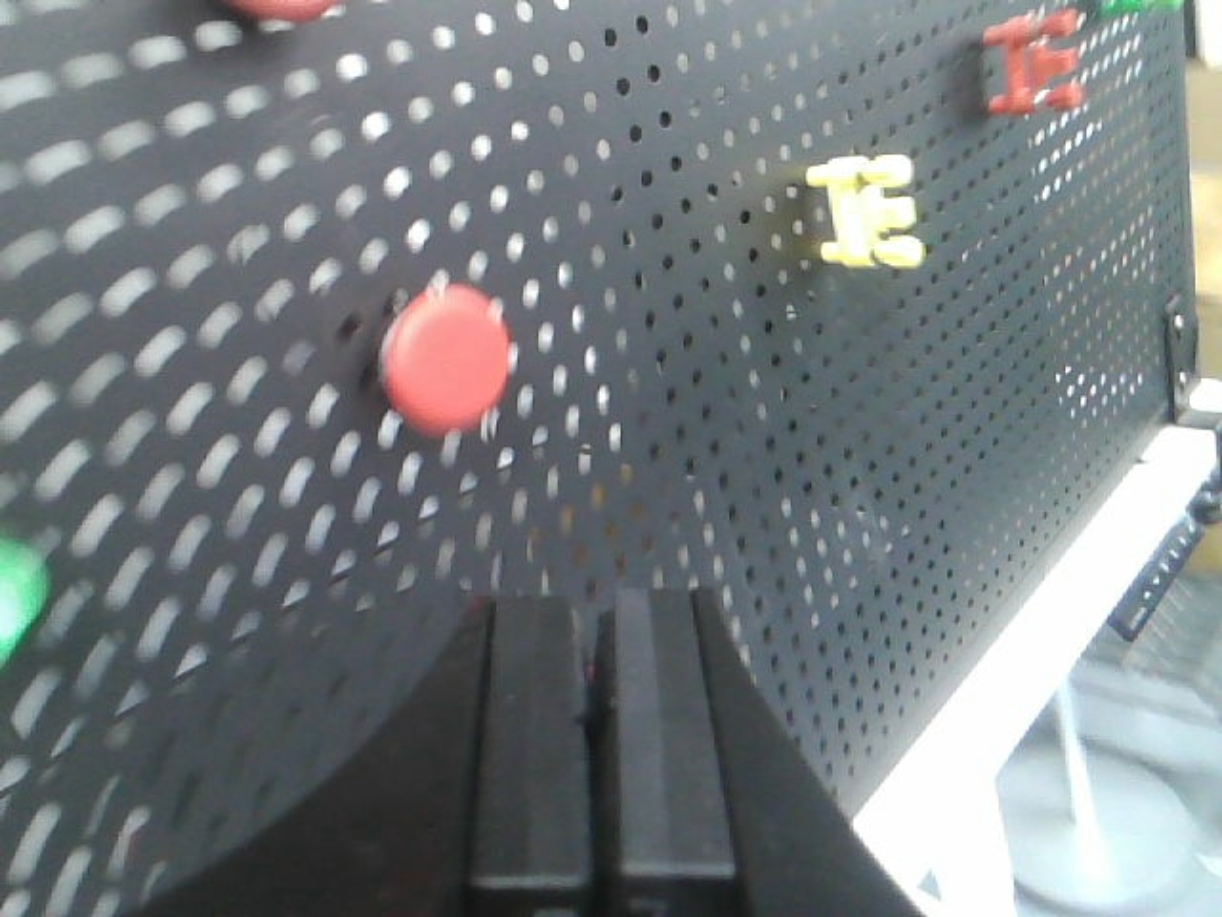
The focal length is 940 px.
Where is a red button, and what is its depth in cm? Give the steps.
Position in the image: (447, 344)
Edge pixels: (445, 287), (445, 432)
Apparent size = 432 - 287 = 145 px
True size ≈ 4.1 cm
Distance from the camera = focal length × true size / apparent size = 940 × 4.1 / 145 = 26.6 cm
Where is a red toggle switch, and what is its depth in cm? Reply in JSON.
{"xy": [1033, 62], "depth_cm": 47.0}
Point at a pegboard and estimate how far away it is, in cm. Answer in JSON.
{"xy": [860, 453], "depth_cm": 45.2}
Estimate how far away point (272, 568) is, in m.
0.268
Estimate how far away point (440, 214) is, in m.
0.289
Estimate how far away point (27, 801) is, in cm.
23.5
